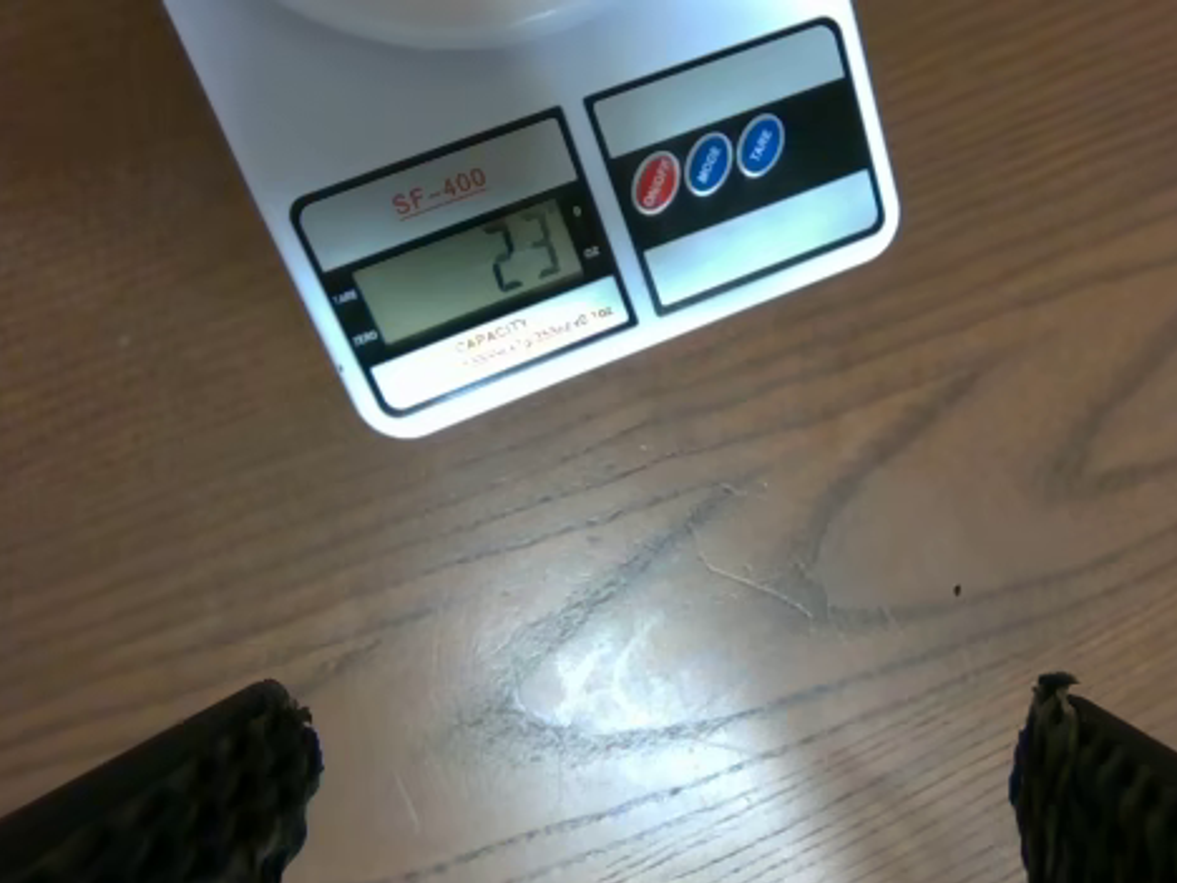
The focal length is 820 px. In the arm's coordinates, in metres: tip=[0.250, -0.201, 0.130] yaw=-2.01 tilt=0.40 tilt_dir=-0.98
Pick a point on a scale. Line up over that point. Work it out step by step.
Scale: pixel (552, 197)
Where the gripper would land: (564, 518)
Error right in the picture ≈ -0.005 m
Error up in the picture ≈ 0.083 m
Picture right, in the arm's axes = (cos(yaw), sin(yaw)) = (cos(-2.01), sin(-2.01)) = (-0.425, -0.905)
Picture up, in the arm's axes = (-sin(yaw), cos(yaw)) = (0.905, -0.425)
Move = error right · picture right + error up · picture up = -0.005 · (-0.425, -0.905) + 0.083 · (0.905, -0.425) = (0.077, -0.031) m
New position = tip + move = (0.250, -0.201) + (0.077, -0.031) = (0.327, -0.232) m
Distance to move = √(0.077² + (-0.031)²) = 0.083 m
Lined up to begin with (within 0.02 m)? 0.083 ≥ 0.02, so no
